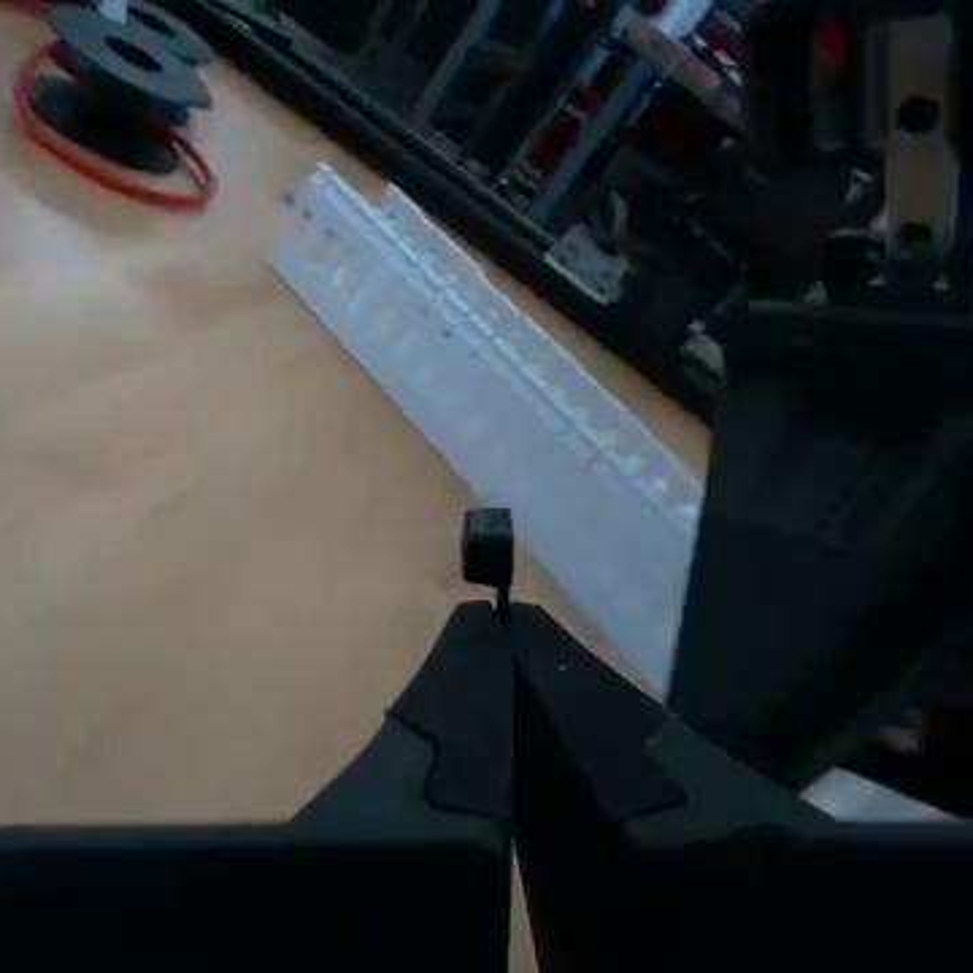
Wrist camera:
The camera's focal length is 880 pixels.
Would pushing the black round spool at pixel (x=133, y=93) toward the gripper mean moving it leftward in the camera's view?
no
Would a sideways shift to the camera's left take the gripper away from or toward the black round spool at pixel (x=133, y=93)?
toward
